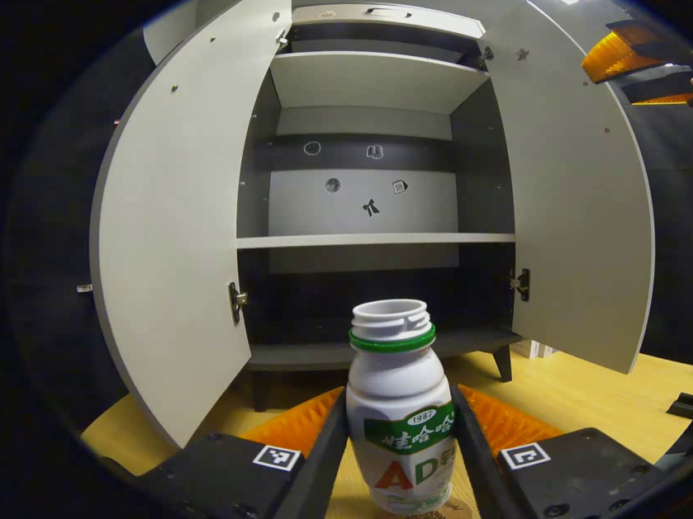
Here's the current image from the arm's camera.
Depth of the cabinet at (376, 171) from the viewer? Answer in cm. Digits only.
64.3
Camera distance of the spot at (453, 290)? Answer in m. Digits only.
0.643
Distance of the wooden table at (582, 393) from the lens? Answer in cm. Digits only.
28.6
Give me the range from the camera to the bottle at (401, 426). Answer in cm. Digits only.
9.4
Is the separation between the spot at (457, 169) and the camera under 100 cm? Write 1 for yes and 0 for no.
1
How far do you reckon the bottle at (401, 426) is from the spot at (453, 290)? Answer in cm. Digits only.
60.5
